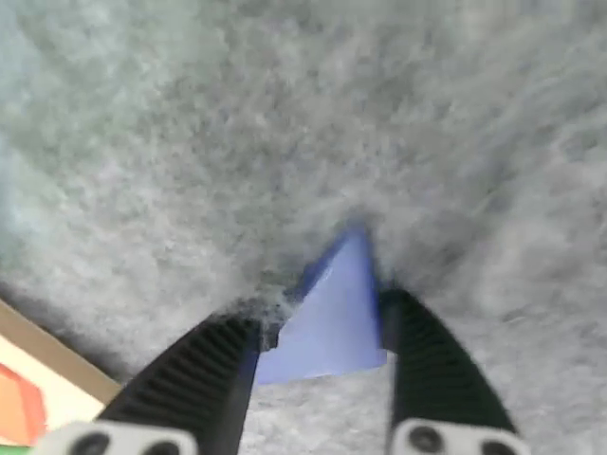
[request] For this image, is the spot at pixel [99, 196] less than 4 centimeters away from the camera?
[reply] No
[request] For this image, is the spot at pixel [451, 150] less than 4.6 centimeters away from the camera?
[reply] No
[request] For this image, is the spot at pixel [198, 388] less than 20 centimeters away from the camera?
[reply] Yes
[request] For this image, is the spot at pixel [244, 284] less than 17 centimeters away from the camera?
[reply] Yes
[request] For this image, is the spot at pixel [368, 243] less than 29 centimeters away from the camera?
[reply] Yes
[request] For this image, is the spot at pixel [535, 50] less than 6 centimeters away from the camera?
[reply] No
